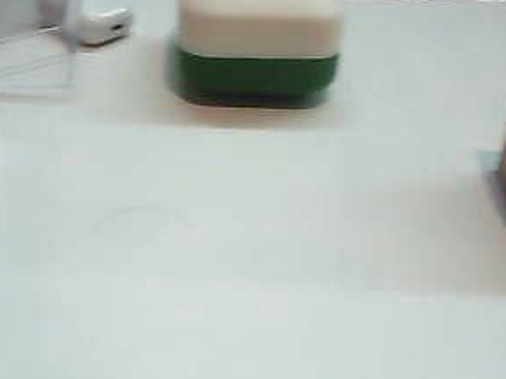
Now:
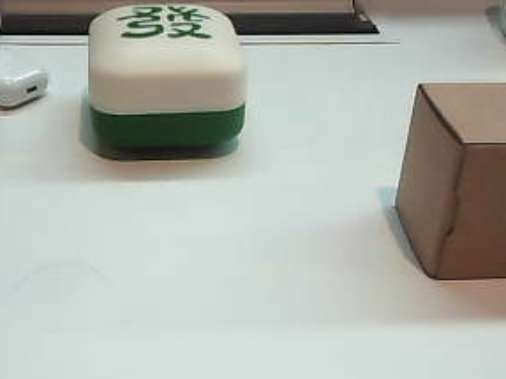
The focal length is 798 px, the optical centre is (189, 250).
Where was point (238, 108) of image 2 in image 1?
[333, 57]
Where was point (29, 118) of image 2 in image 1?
[113, 57]
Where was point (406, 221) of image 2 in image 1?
out of view
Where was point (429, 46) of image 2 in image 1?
out of view
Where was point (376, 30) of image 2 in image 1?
out of view
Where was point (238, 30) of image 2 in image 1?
out of view
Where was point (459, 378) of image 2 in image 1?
out of view
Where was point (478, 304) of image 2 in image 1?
out of view
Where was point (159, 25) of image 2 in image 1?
out of view
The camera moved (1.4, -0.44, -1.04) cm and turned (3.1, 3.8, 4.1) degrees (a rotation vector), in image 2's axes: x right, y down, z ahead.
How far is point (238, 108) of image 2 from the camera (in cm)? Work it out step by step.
Match in image 1: (333, 57)
Lens distortion: small
Without the rotation = (333, 57) rotated by (-3.1, -3.8, -4.1) degrees = (265, 96)
Shift in x = 265 - 238 = 27 px
Pixels from centre = 265 - 189 = 76 px
Depth = (focal length · move right - pixels from centre · move ahead) / shift = (798 · 1.4 - 76 · (-1.04)) / 27 = (1117.2 - (-79.04)) / 27 = 1196.24 / 27 = 44.3 cm
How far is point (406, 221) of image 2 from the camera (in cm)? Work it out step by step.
Match in image 1: out of view, so can't triangulate
Depth ≈ 39.0 cm
